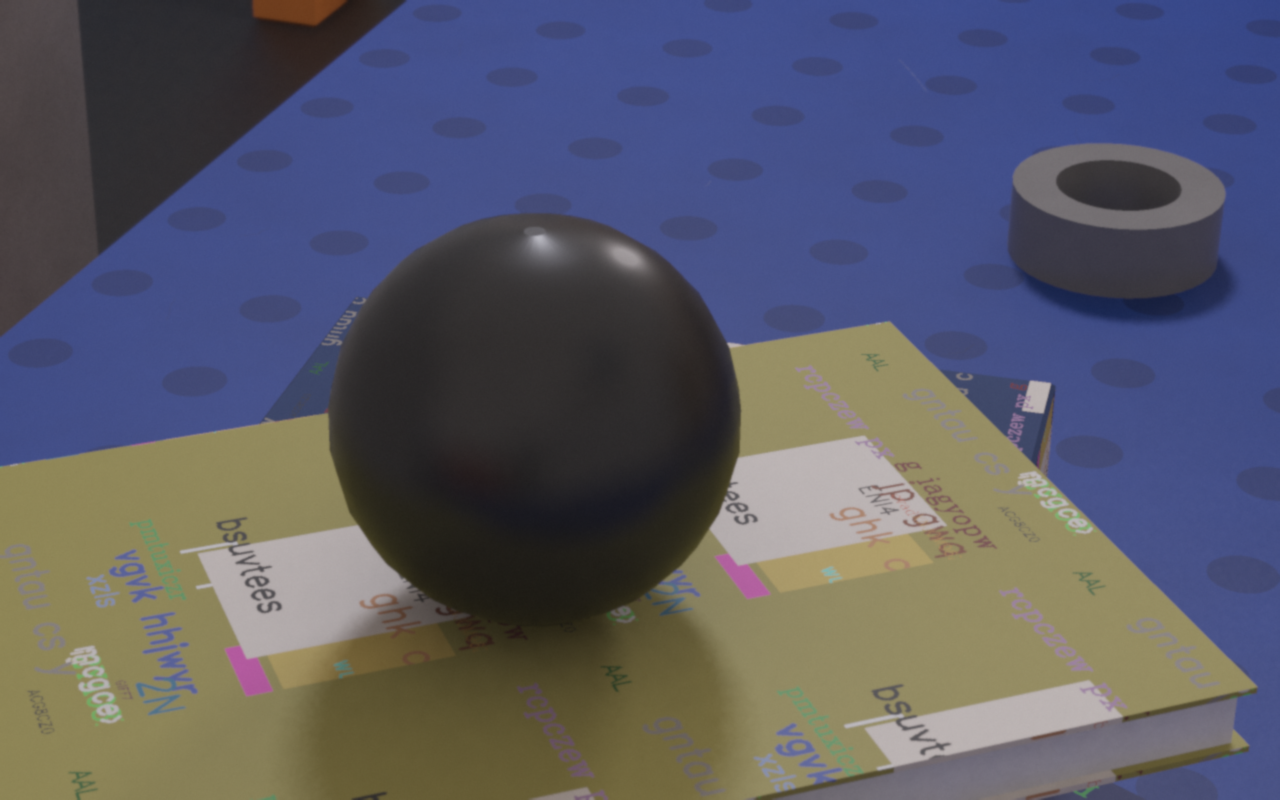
Need depth of the ball at (x=534, y=419) from the camera. [centimeters] 36.6 cm
Which is nearest the camera out of the spot at pixel (x=396, y=533) and the spot at pixel (x=1260, y=606)? the spot at pixel (x=396, y=533)
The spot at pixel (x=465, y=93) — depth (centimeters)? 83.0 cm
Could you estimate how far the spot at pixel (x=31, y=671) is from the camera (centimeters)? 38.9 cm
Estimate how far from the lens the spot at pixel (x=979, y=758) is. [centimeters] 37.9 cm
Estimate how far from the lens the spot at pixel (x=526, y=351) is. [centimeters] 36.7 cm
How far into the scene is the spot at pixel (x=845, y=77), counting from the camera (centimeters)? 84.6 cm
